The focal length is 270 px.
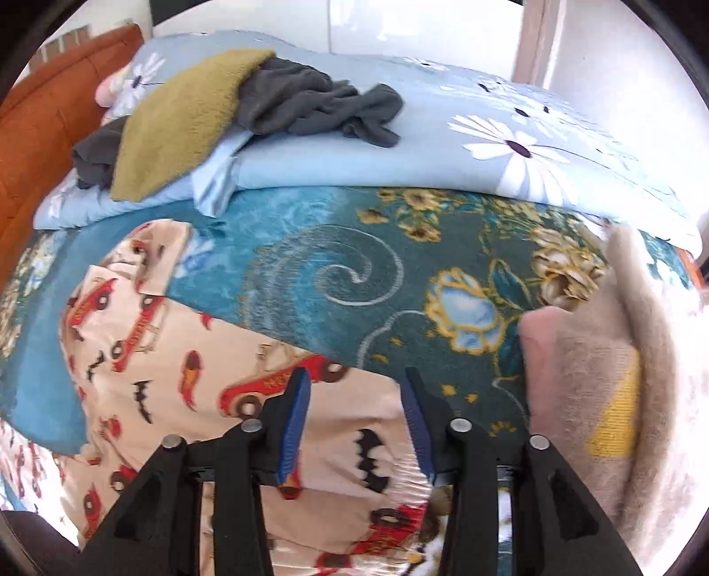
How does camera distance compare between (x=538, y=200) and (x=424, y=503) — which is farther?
(x=538, y=200)

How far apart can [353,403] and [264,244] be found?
185 mm

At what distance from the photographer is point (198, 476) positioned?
0.201 feet

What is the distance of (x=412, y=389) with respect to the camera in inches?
3.95

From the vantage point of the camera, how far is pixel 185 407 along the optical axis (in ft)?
0.598

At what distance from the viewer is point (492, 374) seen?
0.623 feet

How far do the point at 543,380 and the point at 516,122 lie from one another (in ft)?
1.556

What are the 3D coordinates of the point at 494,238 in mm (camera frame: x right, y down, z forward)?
(155, -73, 265)

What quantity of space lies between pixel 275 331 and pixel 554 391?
0.708ft

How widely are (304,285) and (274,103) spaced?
25.4 centimetres

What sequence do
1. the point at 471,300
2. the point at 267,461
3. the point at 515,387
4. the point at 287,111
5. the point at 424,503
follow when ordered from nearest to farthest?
the point at 267,461 → the point at 424,503 → the point at 515,387 → the point at 471,300 → the point at 287,111

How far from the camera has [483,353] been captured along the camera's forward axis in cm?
20.0

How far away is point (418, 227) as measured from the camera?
10.78 inches

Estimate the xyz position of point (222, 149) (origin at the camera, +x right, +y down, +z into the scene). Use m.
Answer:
(-0.170, -0.201, 0.282)

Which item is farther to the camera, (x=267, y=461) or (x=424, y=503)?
(x=424, y=503)

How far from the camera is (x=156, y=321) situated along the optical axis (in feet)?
0.746

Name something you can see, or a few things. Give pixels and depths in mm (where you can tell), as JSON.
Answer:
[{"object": "pants", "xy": [186, 380], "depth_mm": 194}, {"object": "waistband", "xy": [411, 475], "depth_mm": 156}, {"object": "pink-beige fluffy garment", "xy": [611, 363]}, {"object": "light blue daisy quilt", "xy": [443, 146], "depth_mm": 286}, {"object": "olive knit", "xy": [177, 115], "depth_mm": 239}]

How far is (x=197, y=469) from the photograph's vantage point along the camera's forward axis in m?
0.061
